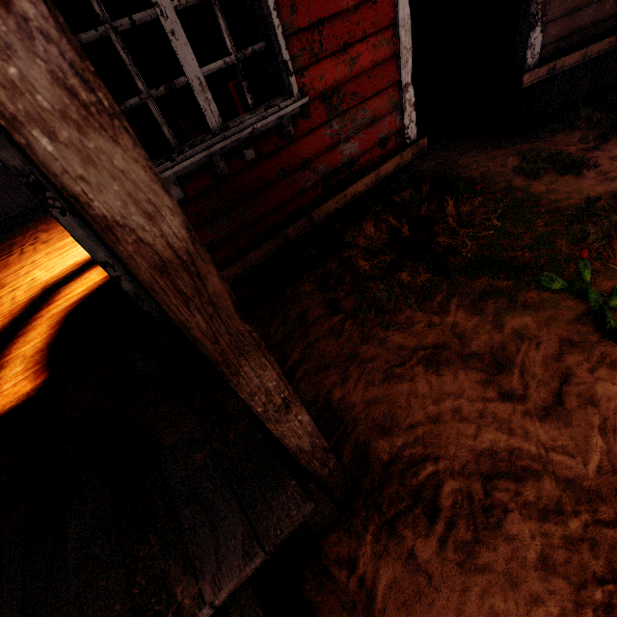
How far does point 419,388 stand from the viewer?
213cm

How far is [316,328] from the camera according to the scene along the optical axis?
110 inches

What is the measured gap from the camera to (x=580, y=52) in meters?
3.64

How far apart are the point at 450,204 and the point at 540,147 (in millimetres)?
2205

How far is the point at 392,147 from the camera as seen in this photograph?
3299 millimetres

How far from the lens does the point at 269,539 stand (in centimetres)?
123

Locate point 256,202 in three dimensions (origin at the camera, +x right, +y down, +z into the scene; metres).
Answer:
(-0.45, -0.91, 2.67)

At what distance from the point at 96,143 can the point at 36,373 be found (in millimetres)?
2787

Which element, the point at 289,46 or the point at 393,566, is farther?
the point at 289,46

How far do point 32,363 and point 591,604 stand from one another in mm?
3808

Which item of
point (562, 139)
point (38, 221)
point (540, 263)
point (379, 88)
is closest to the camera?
point (540, 263)

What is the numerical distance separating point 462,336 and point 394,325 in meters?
0.51

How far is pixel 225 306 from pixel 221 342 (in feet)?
0.34

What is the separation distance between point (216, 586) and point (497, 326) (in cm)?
229

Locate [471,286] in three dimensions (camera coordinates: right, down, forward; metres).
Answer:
(1.41, -0.19, 2.66)

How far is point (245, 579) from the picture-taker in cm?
120

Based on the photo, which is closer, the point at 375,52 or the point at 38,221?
the point at 375,52

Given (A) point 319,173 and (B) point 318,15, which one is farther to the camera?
(A) point 319,173

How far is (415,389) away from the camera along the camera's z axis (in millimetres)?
2146

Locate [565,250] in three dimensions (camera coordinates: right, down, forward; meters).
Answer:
(2.20, -0.50, 2.64)

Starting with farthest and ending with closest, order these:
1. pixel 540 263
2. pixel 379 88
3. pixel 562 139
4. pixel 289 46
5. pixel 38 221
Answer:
1. pixel 38 221
2. pixel 562 139
3. pixel 379 88
4. pixel 540 263
5. pixel 289 46

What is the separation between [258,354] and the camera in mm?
873

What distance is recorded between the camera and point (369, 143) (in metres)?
3.09
